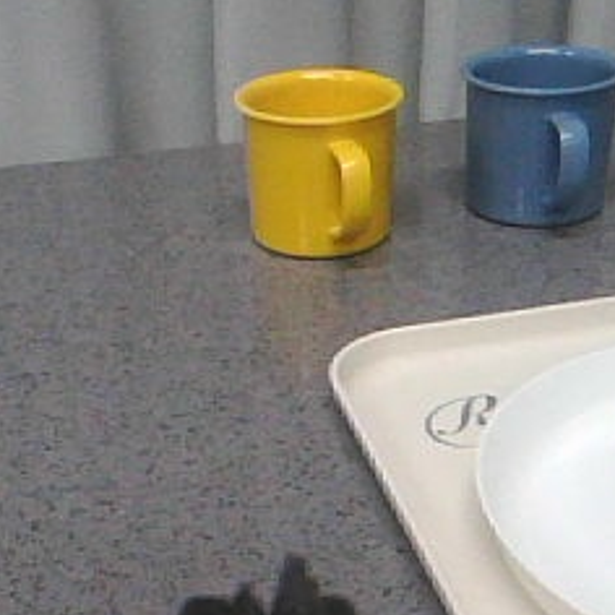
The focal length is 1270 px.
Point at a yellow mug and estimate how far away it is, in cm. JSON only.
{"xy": [319, 123], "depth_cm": 55.1}
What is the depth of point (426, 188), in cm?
66.5
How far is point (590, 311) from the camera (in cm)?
50.5
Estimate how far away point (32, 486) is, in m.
0.43
